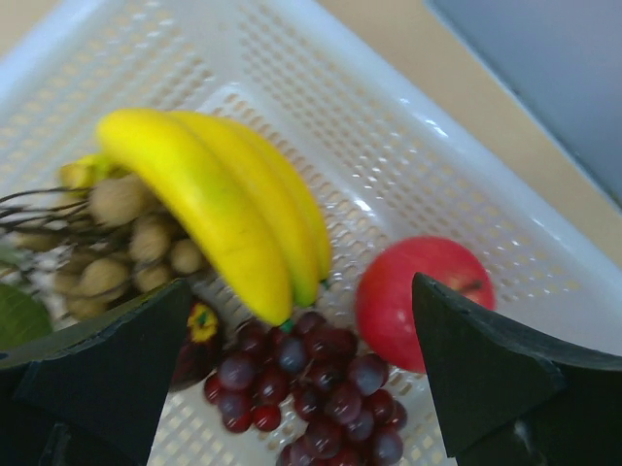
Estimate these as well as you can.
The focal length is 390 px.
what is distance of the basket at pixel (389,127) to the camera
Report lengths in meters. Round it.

0.21 m

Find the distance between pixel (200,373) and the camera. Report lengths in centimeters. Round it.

23 cm

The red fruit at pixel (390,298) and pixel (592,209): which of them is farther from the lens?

pixel (592,209)

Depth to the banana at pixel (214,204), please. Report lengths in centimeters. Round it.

19 cm

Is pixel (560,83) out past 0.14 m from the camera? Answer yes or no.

yes

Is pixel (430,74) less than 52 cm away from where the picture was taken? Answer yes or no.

yes

